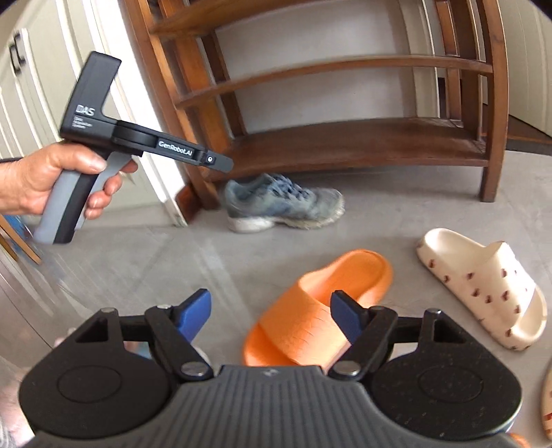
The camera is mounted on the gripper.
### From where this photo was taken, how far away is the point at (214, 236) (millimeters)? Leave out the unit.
553

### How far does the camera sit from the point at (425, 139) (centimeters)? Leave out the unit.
46

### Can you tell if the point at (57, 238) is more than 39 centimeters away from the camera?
No.

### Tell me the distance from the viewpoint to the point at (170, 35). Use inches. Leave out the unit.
16

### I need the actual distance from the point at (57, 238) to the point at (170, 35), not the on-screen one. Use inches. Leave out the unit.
20

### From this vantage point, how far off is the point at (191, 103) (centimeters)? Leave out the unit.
47

